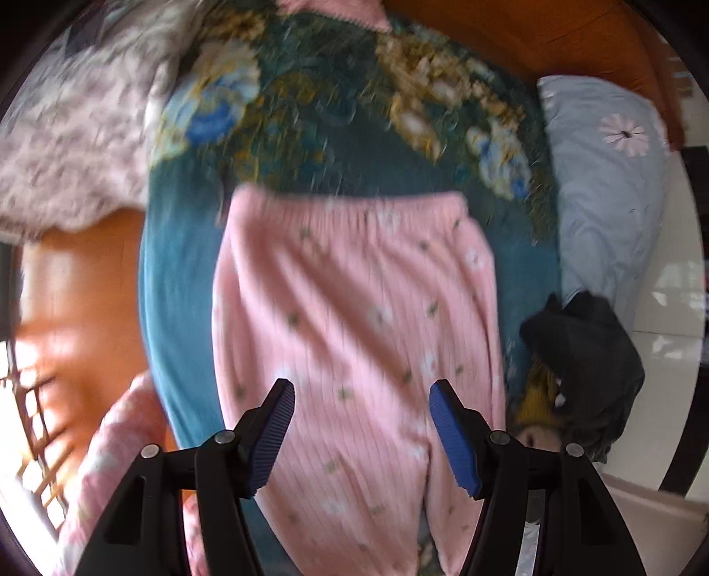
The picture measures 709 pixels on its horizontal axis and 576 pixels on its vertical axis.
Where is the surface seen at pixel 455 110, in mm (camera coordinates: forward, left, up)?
(377, -178, 360)

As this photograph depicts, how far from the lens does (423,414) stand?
0.31 metres

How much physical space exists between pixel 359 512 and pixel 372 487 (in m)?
0.06

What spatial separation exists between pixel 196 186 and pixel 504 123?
0.60 metres

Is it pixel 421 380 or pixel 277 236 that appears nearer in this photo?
pixel 277 236

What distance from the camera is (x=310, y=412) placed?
0.27 meters

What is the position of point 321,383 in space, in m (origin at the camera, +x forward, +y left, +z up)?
(0.275, 0.038, -0.079)

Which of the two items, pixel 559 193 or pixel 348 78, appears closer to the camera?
pixel 348 78

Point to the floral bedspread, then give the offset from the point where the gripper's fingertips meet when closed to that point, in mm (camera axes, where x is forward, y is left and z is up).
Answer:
(319, 133), offset (152, 47, 250)

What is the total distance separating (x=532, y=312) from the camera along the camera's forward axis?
465 millimetres

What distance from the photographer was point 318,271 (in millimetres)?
266

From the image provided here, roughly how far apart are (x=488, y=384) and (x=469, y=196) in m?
0.31

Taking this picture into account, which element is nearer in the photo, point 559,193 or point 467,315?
point 467,315

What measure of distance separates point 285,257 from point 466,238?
0.791 ft

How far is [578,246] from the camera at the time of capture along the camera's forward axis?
0.47m

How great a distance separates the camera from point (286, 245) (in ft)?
0.84

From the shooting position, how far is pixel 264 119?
9.90 inches

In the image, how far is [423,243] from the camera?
319 mm
